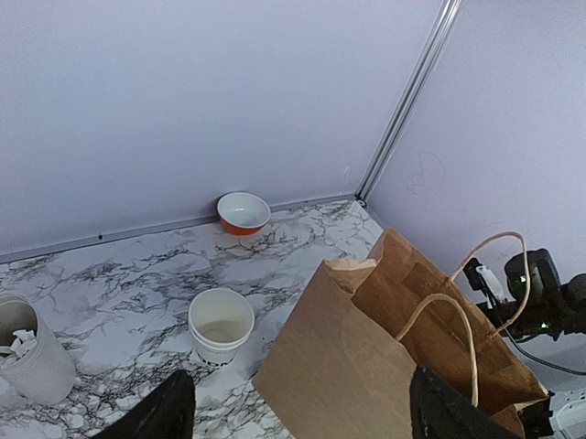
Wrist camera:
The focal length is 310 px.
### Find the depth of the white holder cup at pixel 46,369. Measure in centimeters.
That's 27.2 centimeters.

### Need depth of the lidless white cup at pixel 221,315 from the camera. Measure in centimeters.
It's roughly 43.4 centimeters from the lens.

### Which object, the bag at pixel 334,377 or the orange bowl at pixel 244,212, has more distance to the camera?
The orange bowl.

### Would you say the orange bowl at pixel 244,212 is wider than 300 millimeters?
Nope.

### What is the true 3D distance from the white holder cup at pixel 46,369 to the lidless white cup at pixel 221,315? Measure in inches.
Somewhere around 10.5 inches.

